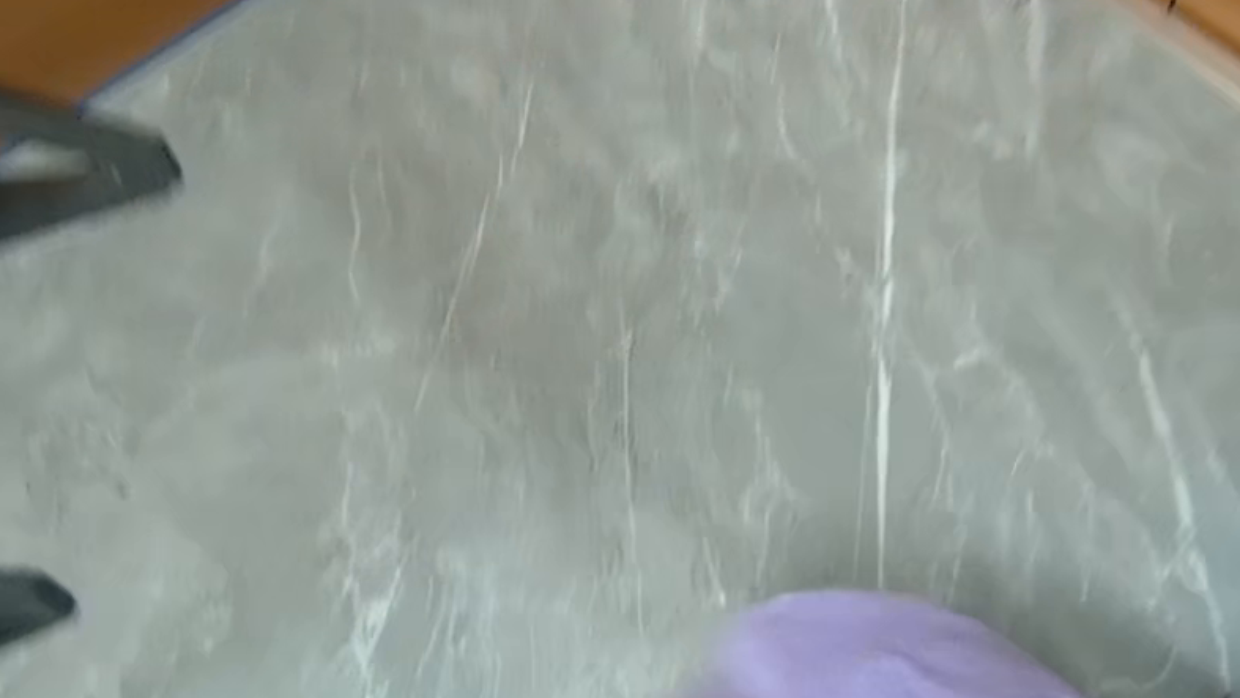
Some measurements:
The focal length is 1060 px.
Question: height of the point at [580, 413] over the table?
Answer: 0.0 cm.

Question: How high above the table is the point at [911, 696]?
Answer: 7.7 cm.

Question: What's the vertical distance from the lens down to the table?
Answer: 44.8 cm.

